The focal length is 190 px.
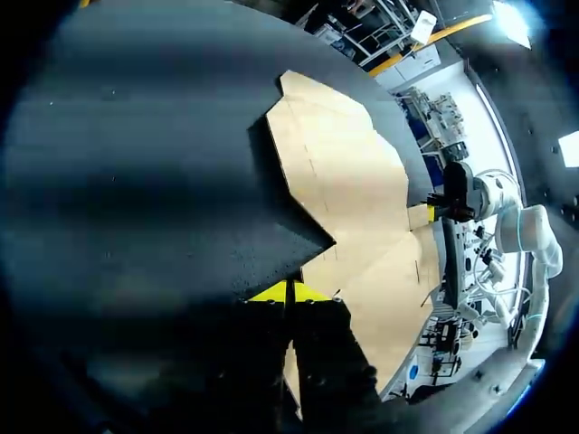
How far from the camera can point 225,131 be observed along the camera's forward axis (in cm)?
11.1

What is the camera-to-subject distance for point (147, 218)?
2.88 inches

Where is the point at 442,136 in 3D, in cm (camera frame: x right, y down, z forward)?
(346.7, -174.3, 308.0)

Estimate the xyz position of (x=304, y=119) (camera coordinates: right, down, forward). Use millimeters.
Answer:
(12, -83, 157)

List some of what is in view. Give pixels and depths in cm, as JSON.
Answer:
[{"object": "box", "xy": [353, 181], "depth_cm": 17.8}]

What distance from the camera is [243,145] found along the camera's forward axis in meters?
0.117

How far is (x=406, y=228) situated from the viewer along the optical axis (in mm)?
246

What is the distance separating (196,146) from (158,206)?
0.042m

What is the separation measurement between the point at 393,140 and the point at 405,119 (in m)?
0.392

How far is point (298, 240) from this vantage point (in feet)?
0.410

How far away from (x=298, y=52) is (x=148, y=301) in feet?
1.069

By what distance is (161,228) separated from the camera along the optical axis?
0.077 m

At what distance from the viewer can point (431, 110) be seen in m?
3.113

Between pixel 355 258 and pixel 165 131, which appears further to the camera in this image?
pixel 355 258

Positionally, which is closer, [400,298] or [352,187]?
[352,187]

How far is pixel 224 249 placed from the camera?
0.094m

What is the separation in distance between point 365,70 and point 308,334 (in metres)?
4.045

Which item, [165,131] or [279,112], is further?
[279,112]
